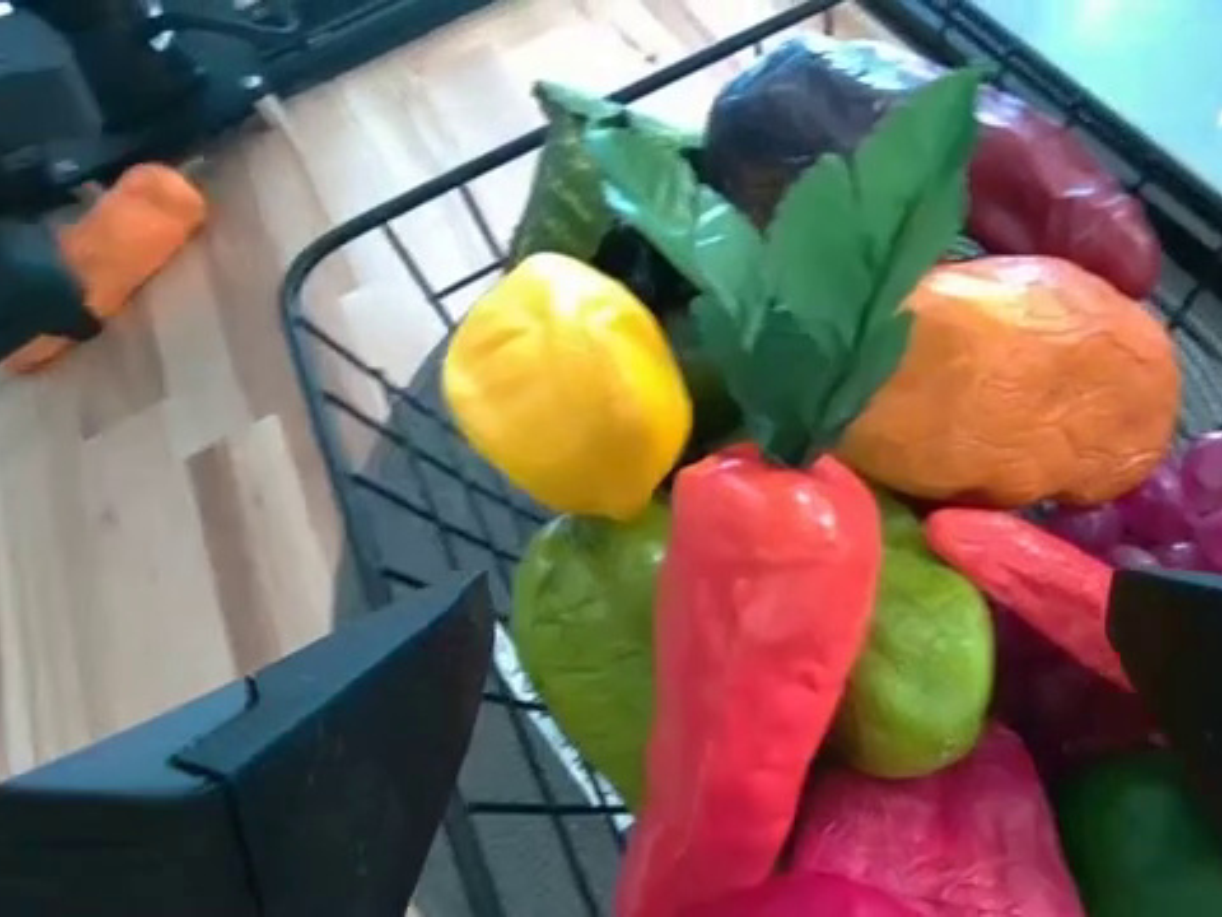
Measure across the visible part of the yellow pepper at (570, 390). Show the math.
True size ≈ 5.0 cm
Edge pixels: (507, 475), (638, 300)
Apparent size = √((638 - 507)² + (475 - 300)²) = 219 px
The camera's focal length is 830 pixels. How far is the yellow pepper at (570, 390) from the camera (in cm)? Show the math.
Distance from the camera = focal length · true size / apparent size = 830 · 5.0 / 219 = 18.9 cm
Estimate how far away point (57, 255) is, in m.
0.33
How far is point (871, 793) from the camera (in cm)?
17.2
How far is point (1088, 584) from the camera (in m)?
0.18
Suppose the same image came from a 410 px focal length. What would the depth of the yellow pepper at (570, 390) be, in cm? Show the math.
Distance from the camera = focal length · true size / apparent size = 410 · 5.0 / 219 = 9.4 cm
